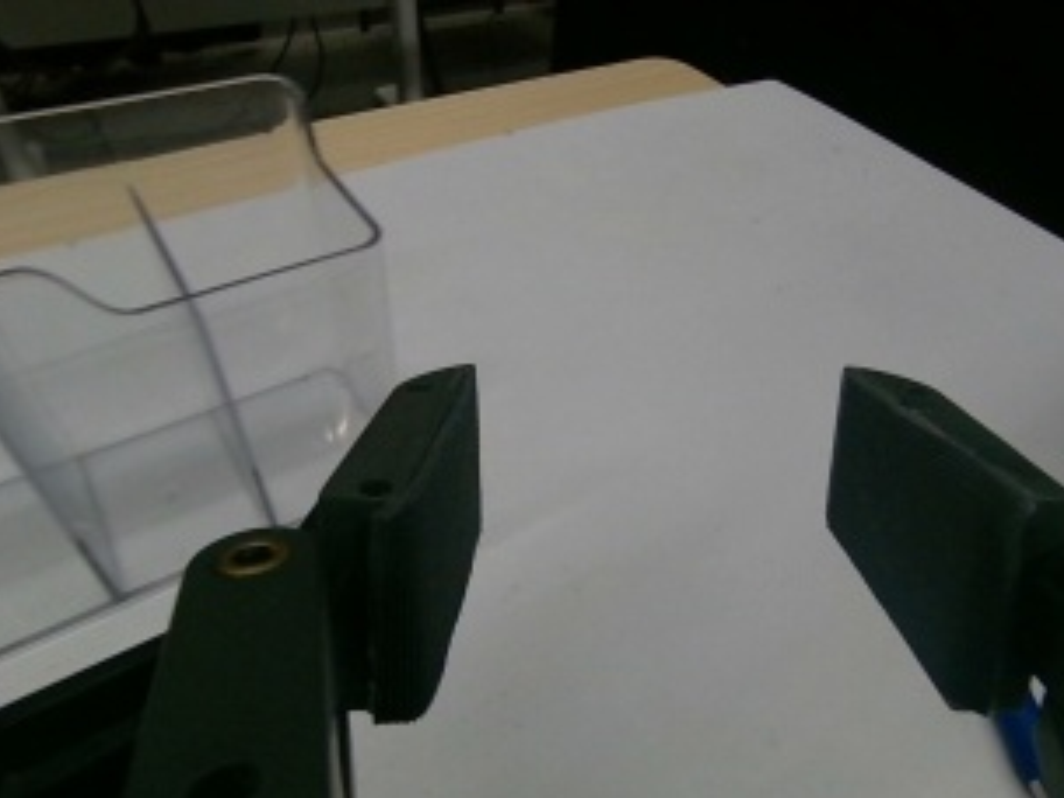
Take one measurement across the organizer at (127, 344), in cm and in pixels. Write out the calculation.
True span ≈ 12.1 cm
Opposite edges: (85, 106), (137, 594)
Span in the image = √((137 − 85)² + (594 − 106)²) = 491 px
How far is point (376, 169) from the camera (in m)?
0.356
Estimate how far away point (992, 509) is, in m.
0.078
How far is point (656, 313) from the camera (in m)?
0.305
